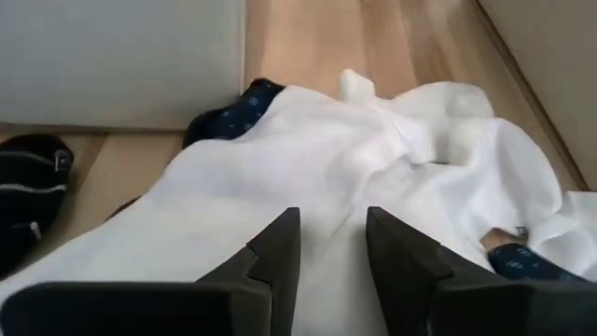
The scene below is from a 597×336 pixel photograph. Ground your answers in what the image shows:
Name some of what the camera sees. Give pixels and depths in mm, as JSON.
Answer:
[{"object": "white garment", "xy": [309, 200], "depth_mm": 123}]

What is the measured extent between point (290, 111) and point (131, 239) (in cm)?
9.3

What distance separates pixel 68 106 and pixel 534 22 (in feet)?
1.130

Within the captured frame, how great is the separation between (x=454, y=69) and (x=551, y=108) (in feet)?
0.261

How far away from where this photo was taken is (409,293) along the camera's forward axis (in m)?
0.072

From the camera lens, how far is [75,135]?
194 mm

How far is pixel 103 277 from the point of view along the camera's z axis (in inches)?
4.22

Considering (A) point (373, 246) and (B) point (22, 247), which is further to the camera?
(B) point (22, 247)

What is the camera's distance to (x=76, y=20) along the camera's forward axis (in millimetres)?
126

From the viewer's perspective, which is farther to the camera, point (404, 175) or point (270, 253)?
point (404, 175)

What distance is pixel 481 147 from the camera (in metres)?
0.170

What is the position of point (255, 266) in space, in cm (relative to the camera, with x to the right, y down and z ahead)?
(-1.0, 2.1, 6.4)

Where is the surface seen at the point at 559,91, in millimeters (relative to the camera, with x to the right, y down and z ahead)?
(195, -59, 226)

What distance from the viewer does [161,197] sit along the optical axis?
128 mm

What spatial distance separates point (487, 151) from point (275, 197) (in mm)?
133

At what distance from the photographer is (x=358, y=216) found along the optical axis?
0.382 feet

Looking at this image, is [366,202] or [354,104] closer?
[366,202]

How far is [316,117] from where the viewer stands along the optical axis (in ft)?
0.495
